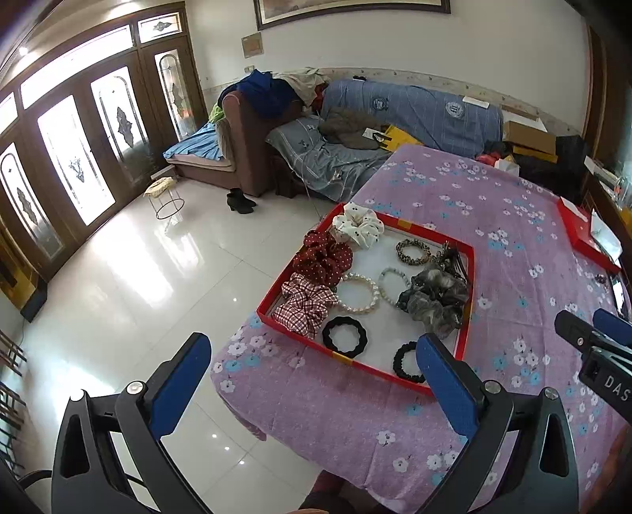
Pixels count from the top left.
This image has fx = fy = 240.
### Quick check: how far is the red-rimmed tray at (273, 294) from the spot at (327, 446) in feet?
0.7 ft

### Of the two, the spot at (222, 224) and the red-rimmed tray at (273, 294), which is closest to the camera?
the red-rimmed tray at (273, 294)

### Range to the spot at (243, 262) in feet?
5.0 ft

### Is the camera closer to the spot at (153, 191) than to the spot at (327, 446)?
no

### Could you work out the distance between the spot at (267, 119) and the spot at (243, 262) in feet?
3.5 ft

